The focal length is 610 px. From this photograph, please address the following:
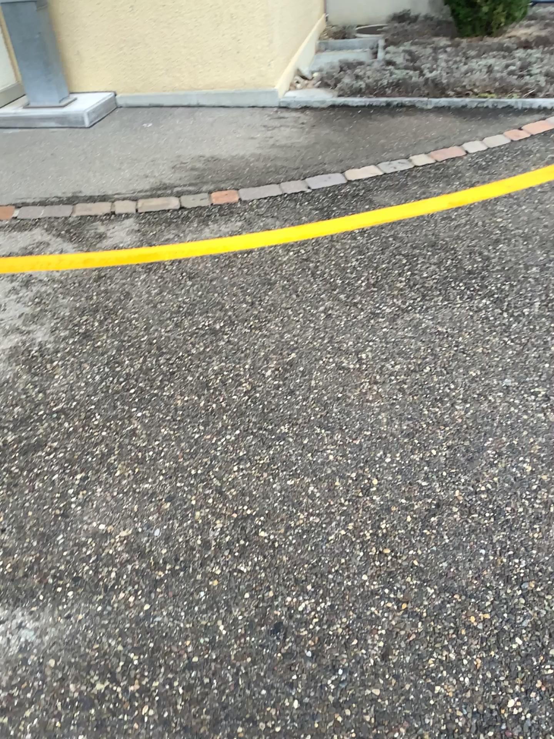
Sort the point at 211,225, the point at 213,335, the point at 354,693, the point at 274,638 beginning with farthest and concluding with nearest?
the point at 211,225
the point at 213,335
the point at 274,638
the point at 354,693

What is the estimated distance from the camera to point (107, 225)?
3398 mm

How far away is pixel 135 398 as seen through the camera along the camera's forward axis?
87.8 inches

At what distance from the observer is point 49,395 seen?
2.26m

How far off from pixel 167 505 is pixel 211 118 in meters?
3.96

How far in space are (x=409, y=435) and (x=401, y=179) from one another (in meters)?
2.25

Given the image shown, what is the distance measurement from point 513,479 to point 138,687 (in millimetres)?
1200

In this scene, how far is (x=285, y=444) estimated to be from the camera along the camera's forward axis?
202cm

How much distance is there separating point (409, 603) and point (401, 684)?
208 millimetres

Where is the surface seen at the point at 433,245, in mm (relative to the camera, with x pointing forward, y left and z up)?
(3098, -796, 589)

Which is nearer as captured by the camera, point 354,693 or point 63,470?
point 354,693

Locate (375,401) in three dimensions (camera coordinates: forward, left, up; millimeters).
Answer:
(2170, -353, -141)

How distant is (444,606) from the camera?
5.05ft

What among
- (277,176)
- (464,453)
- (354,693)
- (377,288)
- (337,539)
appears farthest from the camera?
(277,176)

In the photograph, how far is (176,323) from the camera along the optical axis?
2596mm

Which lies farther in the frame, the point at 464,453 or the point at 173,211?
the point at 173,211

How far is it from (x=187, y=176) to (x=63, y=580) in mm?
2880

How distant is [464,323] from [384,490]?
0.99 meters

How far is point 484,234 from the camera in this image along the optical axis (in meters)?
3.18

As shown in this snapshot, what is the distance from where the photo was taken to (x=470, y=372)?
2283mm

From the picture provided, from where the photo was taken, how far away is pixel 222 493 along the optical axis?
1.86 meters

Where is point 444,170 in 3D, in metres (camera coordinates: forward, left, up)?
(3.88, -1.07, 1.21)
